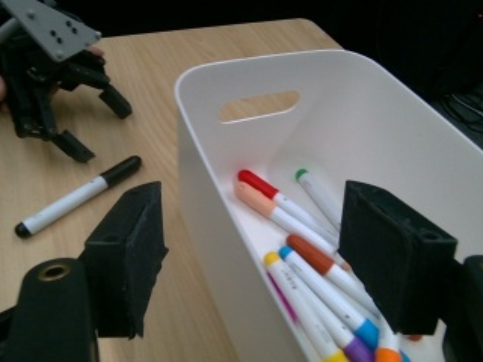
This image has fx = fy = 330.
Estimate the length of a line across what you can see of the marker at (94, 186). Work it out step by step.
Actual size ≈ 13.1 cm
Edge pixels: (16, 234), (139, 160)
Size in pixels = √((139 - 16)² + (234 - 160)²) = 144 px
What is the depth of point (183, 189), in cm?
28.2
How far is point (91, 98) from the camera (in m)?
0.422
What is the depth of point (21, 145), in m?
0.361
